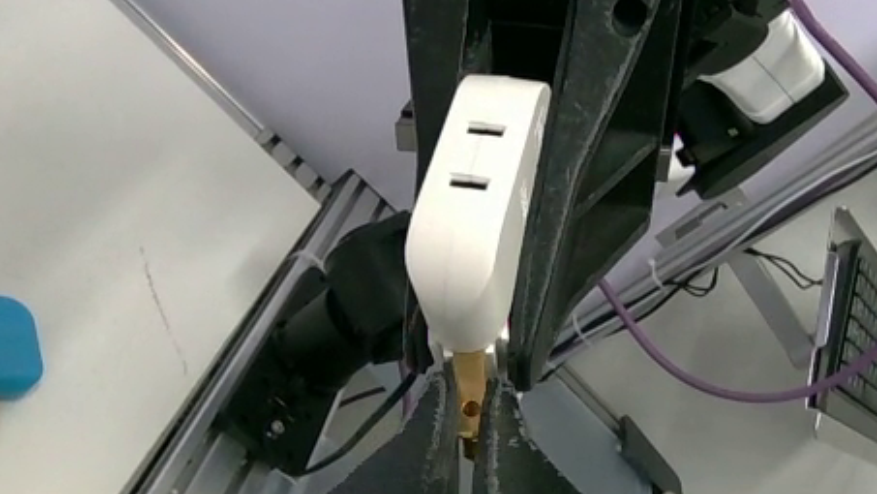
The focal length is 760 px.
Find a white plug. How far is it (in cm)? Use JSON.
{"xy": [465, 231], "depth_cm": 13.4}
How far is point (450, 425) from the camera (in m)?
0.116
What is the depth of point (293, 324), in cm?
54.6
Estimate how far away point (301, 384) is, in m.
0.547
